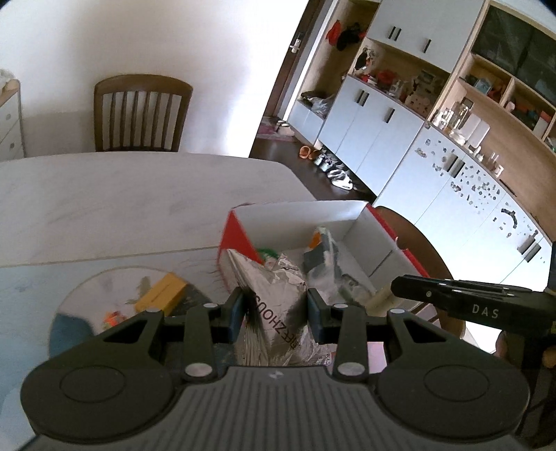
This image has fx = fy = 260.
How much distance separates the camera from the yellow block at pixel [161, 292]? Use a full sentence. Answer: The distance from the camera to the yellow block at pixel [161, 292] is 29.1 cm.
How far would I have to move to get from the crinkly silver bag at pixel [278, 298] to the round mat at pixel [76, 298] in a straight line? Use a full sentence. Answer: The crinkly silver bag at pixel [278, 298] and the round mat at pixel [76, 298] sit about 30.0 cm from each other.
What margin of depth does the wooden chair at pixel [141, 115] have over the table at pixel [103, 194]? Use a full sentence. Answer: From the camera, the wooden chair at pixel [141, 115] is more distant than the table at pixel [103, 194] by 57.1 cm.
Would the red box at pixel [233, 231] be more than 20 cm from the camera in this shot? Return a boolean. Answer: true
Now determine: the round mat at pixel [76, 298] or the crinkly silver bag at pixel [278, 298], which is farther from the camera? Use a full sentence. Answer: As for the round mat at pixel [76, 298] and the crinkly silver bag at pixel [278, 298], the farther away is the round mat.
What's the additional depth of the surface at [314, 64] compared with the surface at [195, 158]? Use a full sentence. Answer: The range offset of the surface at [314, 64] beyond the surface at [195, 158] is 190.2 cm.
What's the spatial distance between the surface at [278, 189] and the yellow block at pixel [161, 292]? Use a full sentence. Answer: The distance from the surface at [278, 189] to the yellow block at pixel [161, 292] is 38.3 cm.
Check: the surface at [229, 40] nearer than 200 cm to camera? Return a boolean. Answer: true
